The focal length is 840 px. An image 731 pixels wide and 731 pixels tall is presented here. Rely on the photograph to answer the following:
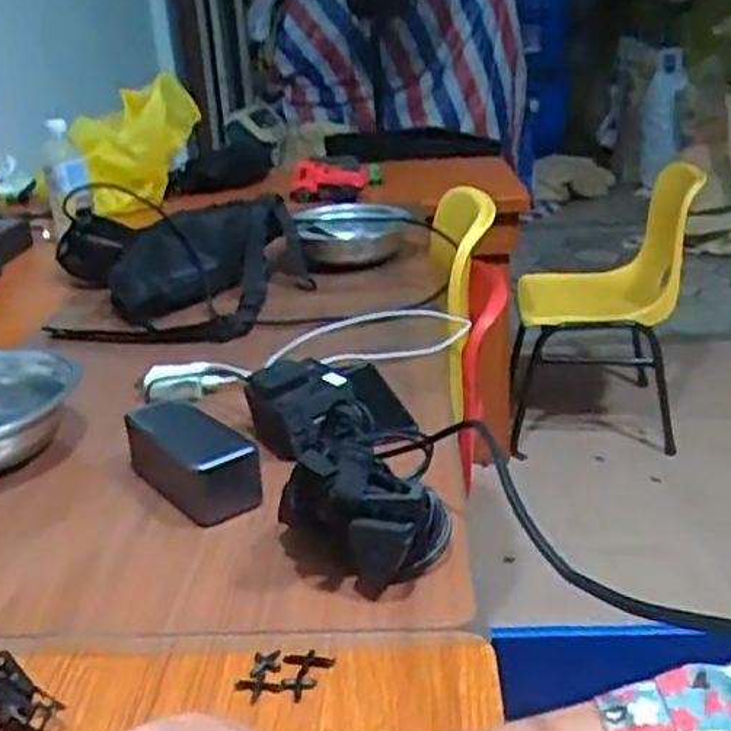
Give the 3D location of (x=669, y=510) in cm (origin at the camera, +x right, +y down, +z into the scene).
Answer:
(63.0, 30.1, 174.7)

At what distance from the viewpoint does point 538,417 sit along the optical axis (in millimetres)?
2112

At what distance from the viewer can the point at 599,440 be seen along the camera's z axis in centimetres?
194.4

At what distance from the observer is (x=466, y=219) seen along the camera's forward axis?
1.159 meters

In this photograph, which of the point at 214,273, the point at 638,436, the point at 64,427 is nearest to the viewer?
the point at 64,427

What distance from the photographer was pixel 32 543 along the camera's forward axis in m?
0.594

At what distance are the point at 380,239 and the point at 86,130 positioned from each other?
31.92 inches

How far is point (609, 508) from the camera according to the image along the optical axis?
1773 millimetres

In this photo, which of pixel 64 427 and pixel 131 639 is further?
pixel 64 427

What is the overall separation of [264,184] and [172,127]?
0.391m

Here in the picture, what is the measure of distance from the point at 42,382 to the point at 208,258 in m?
0.363

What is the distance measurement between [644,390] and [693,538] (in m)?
0.661

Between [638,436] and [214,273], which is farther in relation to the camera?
[638,436]

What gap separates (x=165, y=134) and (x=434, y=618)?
1.484 m

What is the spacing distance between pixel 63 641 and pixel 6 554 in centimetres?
11.3

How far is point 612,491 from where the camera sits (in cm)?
183.1

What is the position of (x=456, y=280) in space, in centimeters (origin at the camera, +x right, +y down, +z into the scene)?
(11.5, -10.7, 105.6)

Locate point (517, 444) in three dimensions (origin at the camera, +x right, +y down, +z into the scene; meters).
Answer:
(0.363, 0.189, 2.004)

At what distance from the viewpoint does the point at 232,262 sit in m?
1.127

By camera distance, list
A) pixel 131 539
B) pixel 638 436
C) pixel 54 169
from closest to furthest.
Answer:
1. pixel 131 539
2. pixel 54 169
3. pixel 638 436

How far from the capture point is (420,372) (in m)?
0.884

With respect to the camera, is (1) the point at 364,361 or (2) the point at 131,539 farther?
(1) the point at 364,361

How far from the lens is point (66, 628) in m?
0.515
